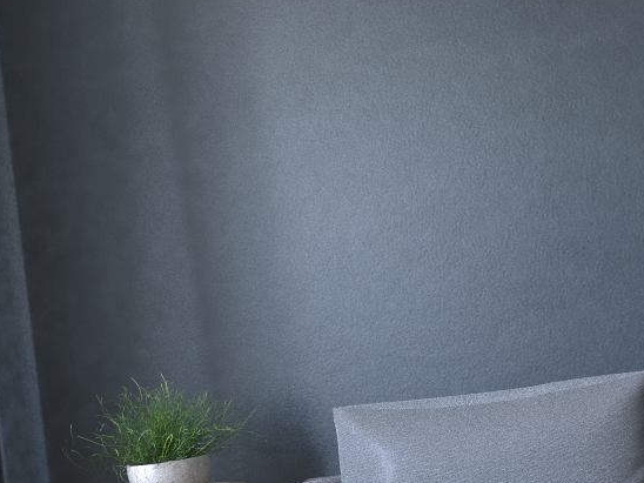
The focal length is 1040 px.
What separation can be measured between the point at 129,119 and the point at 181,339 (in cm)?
76

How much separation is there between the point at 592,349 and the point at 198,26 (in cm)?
162

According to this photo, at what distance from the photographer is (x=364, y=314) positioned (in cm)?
311

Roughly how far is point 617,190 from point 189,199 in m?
1.35

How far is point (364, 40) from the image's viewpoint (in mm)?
3163

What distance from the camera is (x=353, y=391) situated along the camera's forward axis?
3116 mm

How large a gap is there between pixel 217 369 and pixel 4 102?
126 cm

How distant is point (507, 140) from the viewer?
2.97m

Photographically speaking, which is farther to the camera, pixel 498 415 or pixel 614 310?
pixel 614 310

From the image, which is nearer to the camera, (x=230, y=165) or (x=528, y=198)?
(x=528, y=198)

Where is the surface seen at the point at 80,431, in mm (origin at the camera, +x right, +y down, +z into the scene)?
(-814, 643, 3508)

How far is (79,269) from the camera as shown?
11.6ft

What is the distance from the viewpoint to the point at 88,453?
349 centimetres

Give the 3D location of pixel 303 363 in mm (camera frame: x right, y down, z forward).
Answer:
(-56, 375, 3189)

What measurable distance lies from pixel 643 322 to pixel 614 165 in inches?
17.1

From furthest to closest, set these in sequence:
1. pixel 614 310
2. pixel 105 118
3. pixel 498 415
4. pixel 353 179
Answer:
pixel 105 118 > pixel 353 179 > pixel 614 310 > pixel 498 415

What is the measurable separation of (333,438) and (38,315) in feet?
3.83

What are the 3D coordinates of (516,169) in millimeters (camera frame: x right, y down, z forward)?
(551, -203, 2952)

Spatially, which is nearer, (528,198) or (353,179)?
(528,198)

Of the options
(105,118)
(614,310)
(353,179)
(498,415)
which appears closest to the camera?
(498,415)

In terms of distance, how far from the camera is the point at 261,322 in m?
3.25

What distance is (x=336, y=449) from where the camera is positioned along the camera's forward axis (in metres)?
3.13

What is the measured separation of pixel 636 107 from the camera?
2.83 metres
